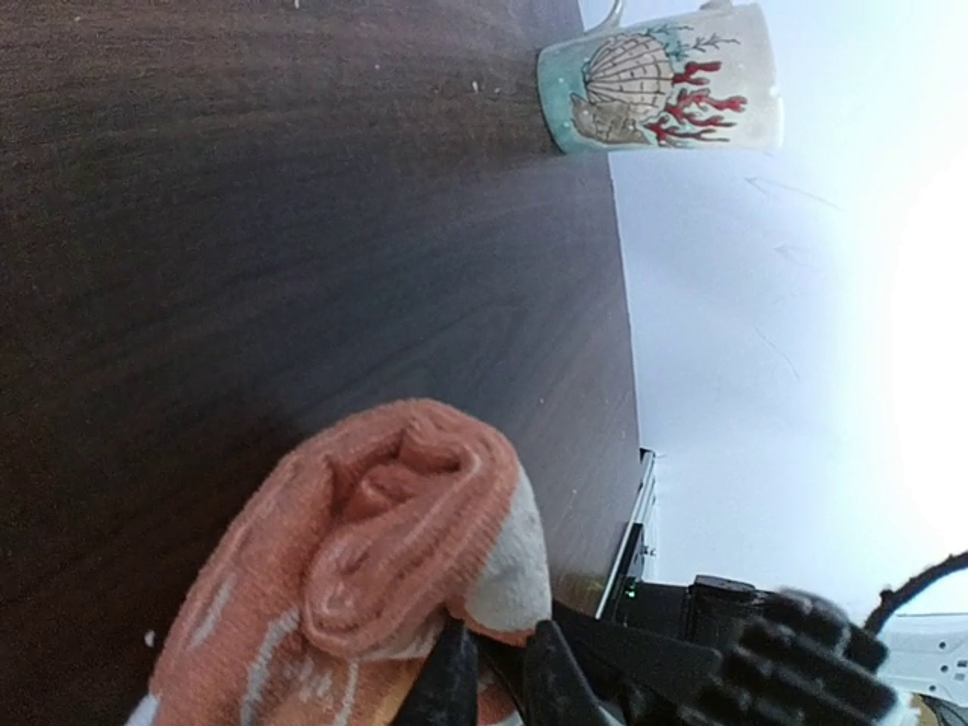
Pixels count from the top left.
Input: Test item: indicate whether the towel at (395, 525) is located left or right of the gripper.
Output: Left
